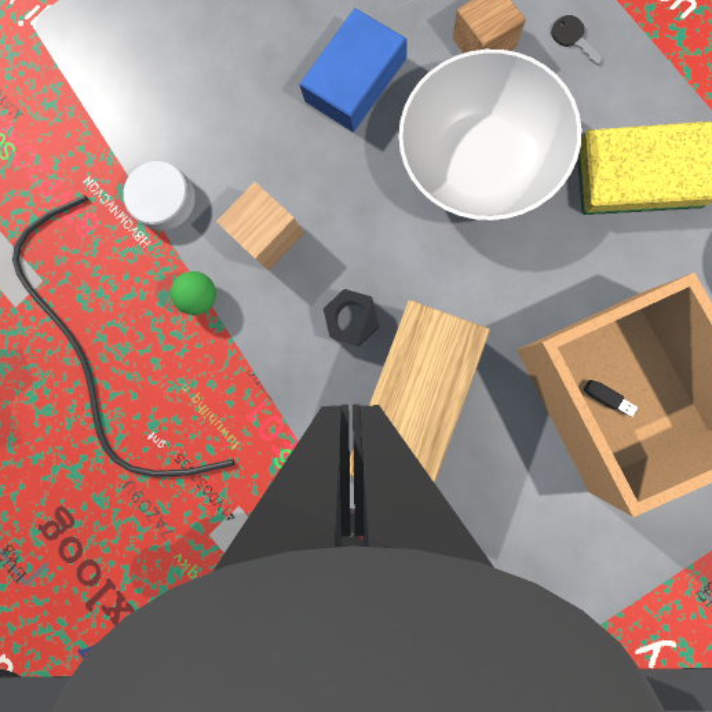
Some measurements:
Say the move that gets the fingers lined up with the block at pixel (260, 226). Give it in centimetres.
=> left: 6.5; up: 1.2
Nearest to the fingers out of the block at pixel (428, 380) and the bin at pixel (656, 378)?
=> block
Where is the bowl at pixel (489, 134) left-right relative to the gripper fingers, and how far? Give it in centimetres.
=> right: 11.3
